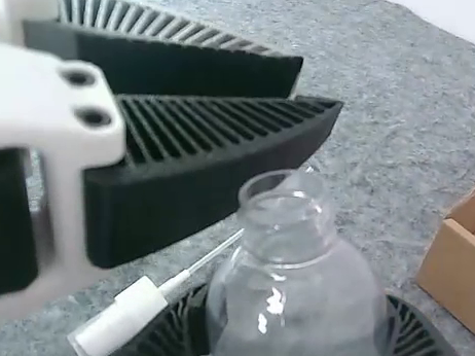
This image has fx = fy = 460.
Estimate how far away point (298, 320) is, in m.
0.110
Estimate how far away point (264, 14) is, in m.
0.451
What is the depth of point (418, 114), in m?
0.365
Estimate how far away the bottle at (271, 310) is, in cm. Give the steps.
True size ≈ 4.4 cm
Edges: (207, 310), (386, 310)
Size in pixels = 386 − 207 = 179 px
Depth = focal length × true size / size in pixels = 460 × 4.4 / 179 = 11.3 cm
